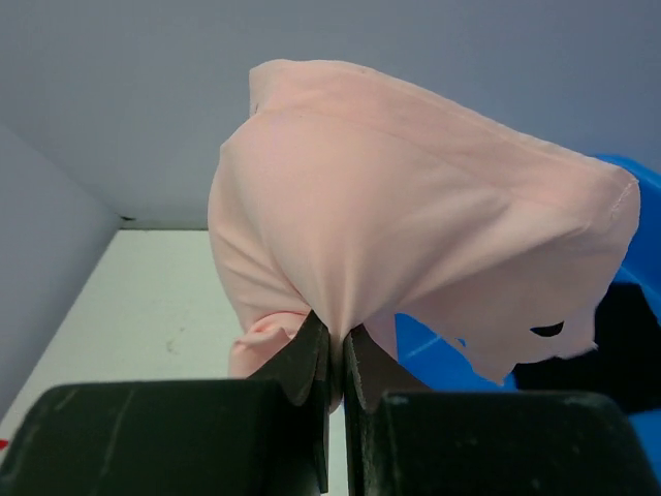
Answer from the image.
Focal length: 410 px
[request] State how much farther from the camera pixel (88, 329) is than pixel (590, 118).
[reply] 34cm
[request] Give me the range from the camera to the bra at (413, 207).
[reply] 12cm
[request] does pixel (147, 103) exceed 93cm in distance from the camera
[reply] No
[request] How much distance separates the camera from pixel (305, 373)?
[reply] 8cm
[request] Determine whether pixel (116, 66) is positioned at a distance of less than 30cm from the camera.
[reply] No
